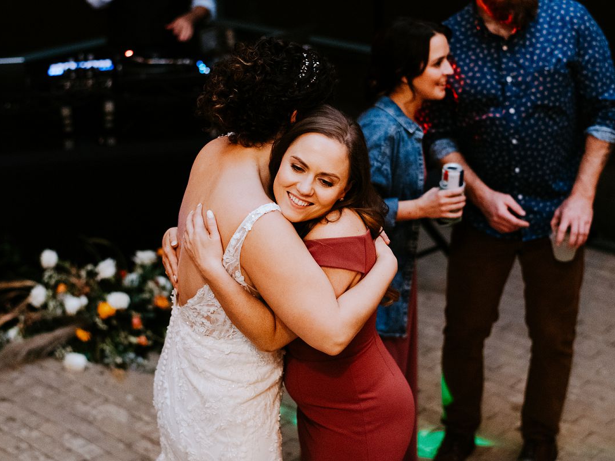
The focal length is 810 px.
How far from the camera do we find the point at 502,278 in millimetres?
3330

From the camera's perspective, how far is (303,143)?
2117 mm

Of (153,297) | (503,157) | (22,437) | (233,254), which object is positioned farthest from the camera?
(153,297)

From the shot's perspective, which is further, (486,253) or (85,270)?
(85,270)

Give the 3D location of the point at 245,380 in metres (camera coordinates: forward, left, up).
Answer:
(2.27, 0.17, -0.42)

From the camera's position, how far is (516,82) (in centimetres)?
302

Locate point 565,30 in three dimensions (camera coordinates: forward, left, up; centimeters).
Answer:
(300, -96, 74)

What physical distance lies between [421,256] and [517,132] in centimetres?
238

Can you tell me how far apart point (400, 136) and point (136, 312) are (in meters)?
2.20

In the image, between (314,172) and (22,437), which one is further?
(22,437)

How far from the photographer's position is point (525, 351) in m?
4.45

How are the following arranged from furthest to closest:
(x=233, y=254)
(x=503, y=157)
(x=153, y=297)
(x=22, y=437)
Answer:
(x=153, y=297)
(x=22, y=437)
(x=503, y=157)
(x=233, y=254)

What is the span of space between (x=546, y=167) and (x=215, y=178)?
58.9 inches

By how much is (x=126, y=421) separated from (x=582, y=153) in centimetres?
239

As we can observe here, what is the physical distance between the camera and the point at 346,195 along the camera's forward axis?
2231mm

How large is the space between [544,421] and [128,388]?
2048 millimetres

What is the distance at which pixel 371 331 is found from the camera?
2.31 m

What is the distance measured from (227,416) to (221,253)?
481 millimetres

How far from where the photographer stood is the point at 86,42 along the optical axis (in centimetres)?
787

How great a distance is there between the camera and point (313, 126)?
2127 millimetres

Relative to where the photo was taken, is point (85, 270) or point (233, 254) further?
point (85, 270)

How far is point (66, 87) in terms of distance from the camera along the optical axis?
4788mm

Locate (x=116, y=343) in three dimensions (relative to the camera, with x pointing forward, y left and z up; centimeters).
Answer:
(442, 103, -61)
